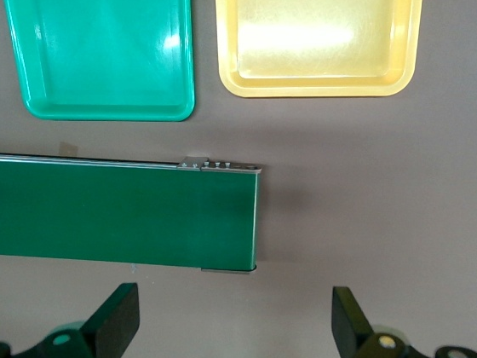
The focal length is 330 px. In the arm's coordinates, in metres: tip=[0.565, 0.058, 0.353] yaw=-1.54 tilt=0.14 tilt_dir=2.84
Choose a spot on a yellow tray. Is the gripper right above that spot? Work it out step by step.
Yellow tray: at (321, 31)
Spot straight below the gripper: (261, 155)
Error right in the image ≈ 0.085 m
Error up in the image ≈ 0.176 m
Image right, in the arm's axes = (cos(yaw), sin(yaw)) = (cos(-1.54), sin(-1.54)) = (0.031, -1.000)
Image up, in the arm's axes = (-sin(yaw), cos(yaw)) = (1.000, 0.031)
Move = error right × image right + error up × image up = 0.085 × (0.031, -1.000) + 0.176 × (1.000, 0.031) = (0.179, -0.080) m
Target = tip + move = (0.565, 0.058) + (0.179, -0.080) = (0.744, -0.022) m
Length of the move = √(0.179² + (-0.080)²) = 0.196 m
Lined up (within 0.02 m)? 0.196 ≥ 0.02, so no
